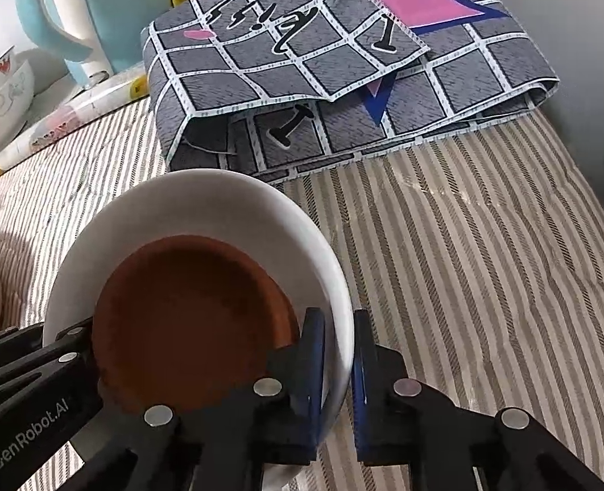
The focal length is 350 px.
### is pixel x=301, y=165 more distant from the lens than pixel x=165, y=94
True or false?
true

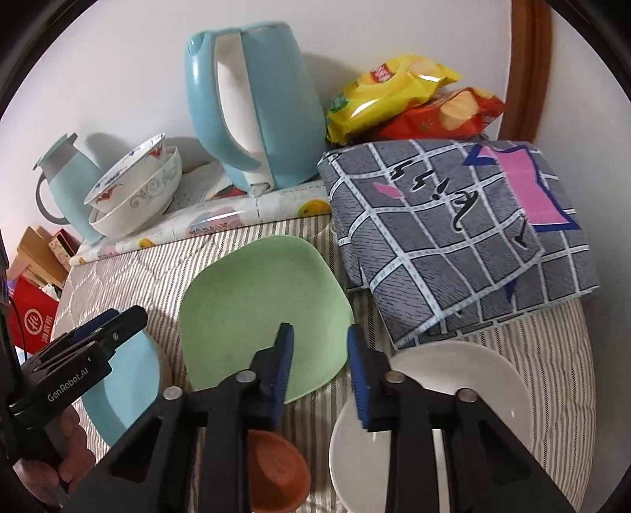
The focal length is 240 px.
### is pixel x=440, y=171 more distant from the lens than pixel x=240, y=282
True or false?
false

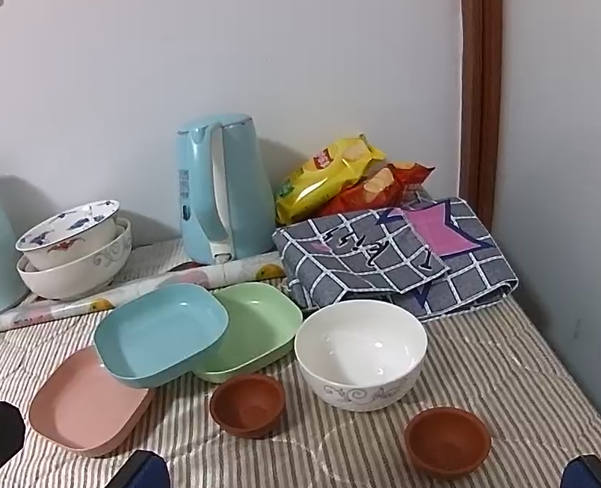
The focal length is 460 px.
### is pixel x=193, y=223 more distant from the lens than pixel x=257, y=121
True or false?
false

